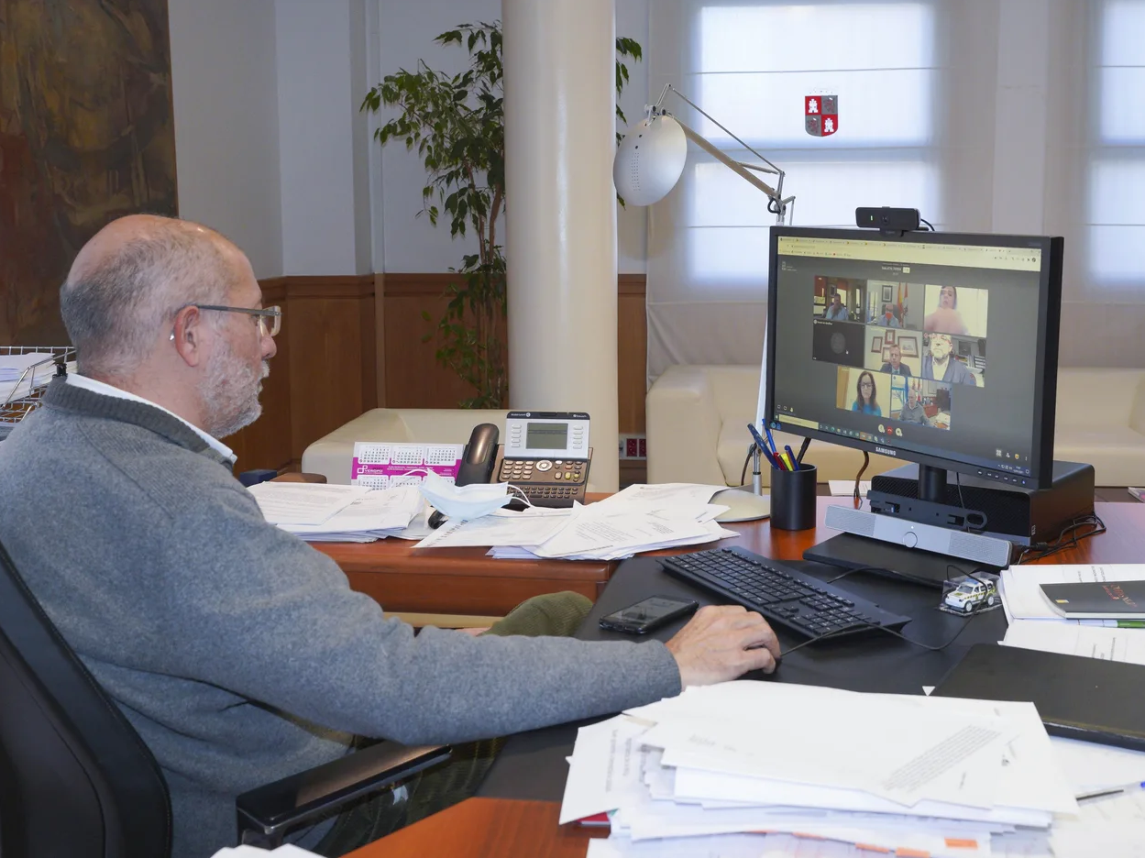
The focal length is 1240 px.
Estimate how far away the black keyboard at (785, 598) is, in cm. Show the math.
Endpoints: (662, 560), (908, 621)
Physical span ≈ 33.7 cm
Span in pixels = √((908 − 662)² + (621 − 560)²) = 253 px
Distance = focal length × physical span ÷ span in pixels = 1240 × 33.7 ÷ 253 = 165.2 cm
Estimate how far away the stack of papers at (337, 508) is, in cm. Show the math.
Endpoints: (256, 502), (425, 507)
Physical span ≈ 28.9 cm
Span in pixels = √((425 − 256)² + (507 − 502)²) = 169 px
Distance = focal length × physical span ÷ span in pixels = 1240 × 28.9 ÷ 169 = 212.0 cm
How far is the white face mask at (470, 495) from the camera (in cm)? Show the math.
Endpoints: (419, 489), (510, 501)
Physical span ≈ 15.6 cm
Span in pixels = √((510 − 419)² + (501 − 489)²) = 92 px
Distance = focal length × physical span ÷ span in pixels = 1240 × 15.6 ÷ 92 = 210.3 cm
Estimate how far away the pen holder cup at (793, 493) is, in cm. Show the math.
Endpoints: (801, 463), (801, 530)
Physical span ≈ 11.4 cm
Span in pixels = 530 − 463 = 67 px
Distance = focal length × physical span ÷ span in pixels = 1240 × 11.4 ÷ 67 = 211.0 cm
